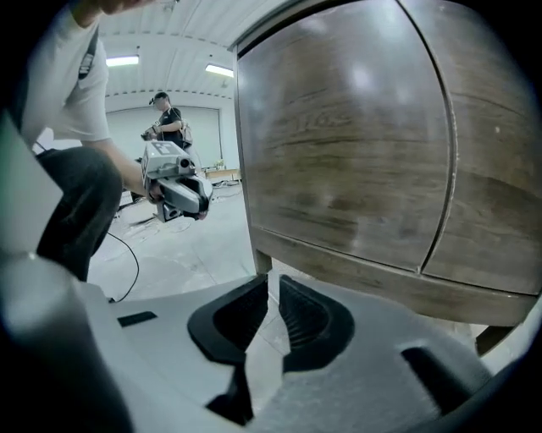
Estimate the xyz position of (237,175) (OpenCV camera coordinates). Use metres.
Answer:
(-1.025, -1.143, 3.755)

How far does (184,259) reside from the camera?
0.533m

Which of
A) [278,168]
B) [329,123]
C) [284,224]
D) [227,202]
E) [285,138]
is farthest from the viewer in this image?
[227,202]

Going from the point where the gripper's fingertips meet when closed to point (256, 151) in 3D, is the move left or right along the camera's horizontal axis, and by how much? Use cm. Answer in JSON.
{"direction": "left", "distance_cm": 2.6}

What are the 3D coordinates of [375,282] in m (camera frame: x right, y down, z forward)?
(0.175, 0.118, 0.163)

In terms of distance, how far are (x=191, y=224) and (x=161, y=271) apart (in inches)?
22.23

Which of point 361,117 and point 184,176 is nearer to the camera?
point 361,117

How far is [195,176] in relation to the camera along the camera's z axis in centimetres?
23.5

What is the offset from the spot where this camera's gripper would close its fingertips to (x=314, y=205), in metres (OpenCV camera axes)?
(0.081, -0.065, 0.105)

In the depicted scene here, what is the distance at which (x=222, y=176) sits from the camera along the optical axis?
10.976 feet

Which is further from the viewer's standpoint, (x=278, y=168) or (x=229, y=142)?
(x=229, y=142)

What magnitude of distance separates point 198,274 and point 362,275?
53.4 cm

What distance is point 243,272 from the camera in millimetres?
453

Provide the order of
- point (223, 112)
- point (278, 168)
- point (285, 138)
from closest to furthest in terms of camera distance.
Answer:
point (285, 138)
point (278, 168)
point (223, 112)

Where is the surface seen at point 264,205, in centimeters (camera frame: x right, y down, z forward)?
(-1.5, -1.6, 29.3)

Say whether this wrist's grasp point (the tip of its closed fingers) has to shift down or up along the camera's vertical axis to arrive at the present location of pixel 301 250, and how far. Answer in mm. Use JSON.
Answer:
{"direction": "down", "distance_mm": 26}

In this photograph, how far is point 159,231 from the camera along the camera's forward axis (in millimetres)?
847

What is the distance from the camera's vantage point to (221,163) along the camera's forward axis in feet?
11.698

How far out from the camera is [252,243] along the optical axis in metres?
0.373

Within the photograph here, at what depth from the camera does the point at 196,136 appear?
335.9 cm

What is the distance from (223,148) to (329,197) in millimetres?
4531

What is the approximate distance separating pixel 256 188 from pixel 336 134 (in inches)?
7.78

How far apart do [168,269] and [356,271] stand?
0.681 m

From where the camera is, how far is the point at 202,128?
3417mm

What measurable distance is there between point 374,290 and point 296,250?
168mm

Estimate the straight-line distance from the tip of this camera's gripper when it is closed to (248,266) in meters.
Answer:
0.422

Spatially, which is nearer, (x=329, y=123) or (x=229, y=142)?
(x=329, y=123)
